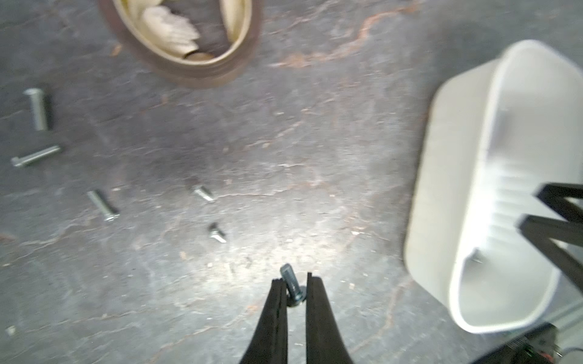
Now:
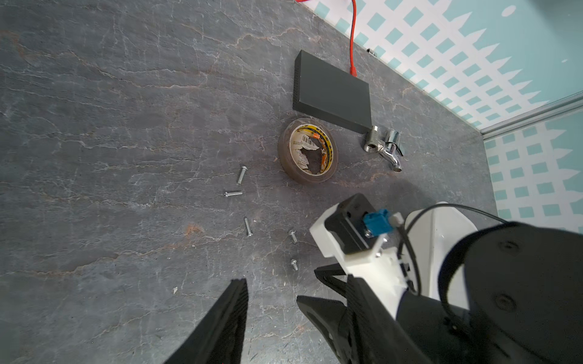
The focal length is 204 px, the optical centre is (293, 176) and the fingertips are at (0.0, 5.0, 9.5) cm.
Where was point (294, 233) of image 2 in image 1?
[202, 187]
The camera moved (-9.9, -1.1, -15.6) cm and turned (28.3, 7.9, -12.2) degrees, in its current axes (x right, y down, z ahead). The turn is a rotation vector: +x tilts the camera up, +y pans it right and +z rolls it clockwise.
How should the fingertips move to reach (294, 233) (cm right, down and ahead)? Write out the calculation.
Match in image 1: (202, 187)
Lens distortion: small
Corrected for the turn = (202, 187) rotated by (-28.3, -7.9, 12.2) degrees = (136, 276)
Disparity in x = 136 - 294 = -158 px
Pixels from centre = 136 - 293 = -157 px
Depth = (focal length × move right - pixels from centre × move ahead) / disparity = (204 × (-9.9) - (-157) × (-15.6)) / (-158) = (-2019.6 - 2449.2) / (-158) = -4468.8 / (-158) = 28.3 cm
Right of the camera ≈ 0.1 cm
Down from the camera ≈ 7.4 cm
Offset = (right, down, depth) - fingertips = (0.1, 7.4, 28.3) - (0.0, 5.0, 9.5) = (0.1, 2.4, 18.8) cm
Between the fingers? no
